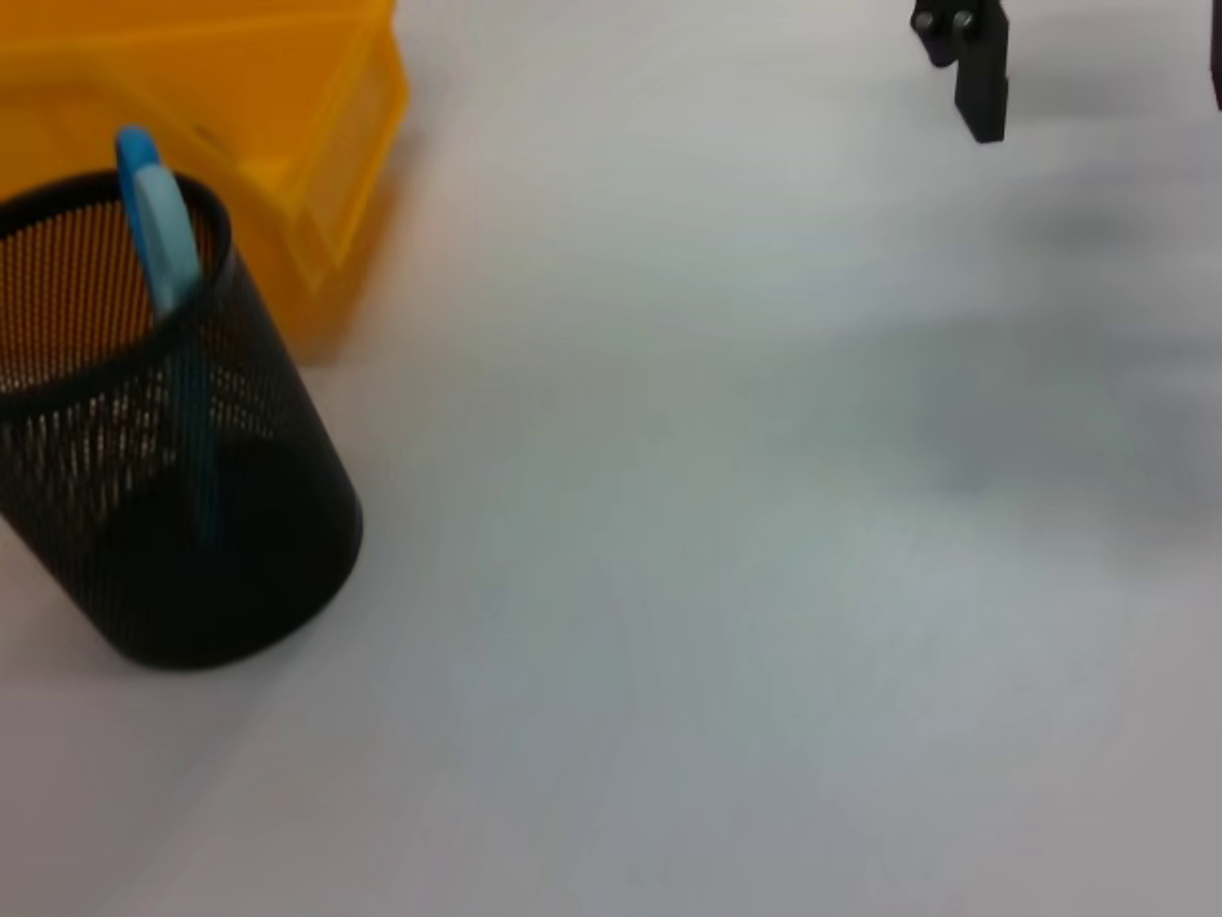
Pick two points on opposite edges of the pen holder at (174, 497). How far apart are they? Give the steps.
True span ≈ 12.8 cm
Opposite edges: (34, 192), (247, 653)
Span in pixels = sqrt((247 - 34)^2 + (653 - 192)^2) = 508 px
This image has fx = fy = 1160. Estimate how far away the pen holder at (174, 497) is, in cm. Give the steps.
Depth = focal length * true span / span in pixels = 1160 * 12.8 / 508 = 29.2 cm
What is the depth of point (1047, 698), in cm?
26.6
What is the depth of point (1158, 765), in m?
0.251
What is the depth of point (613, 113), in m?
0.471
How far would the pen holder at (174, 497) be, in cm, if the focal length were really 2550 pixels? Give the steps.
Depth = focal length * true span / span in pixels = 2550 * 12.8 / 508 = 64.3 cm
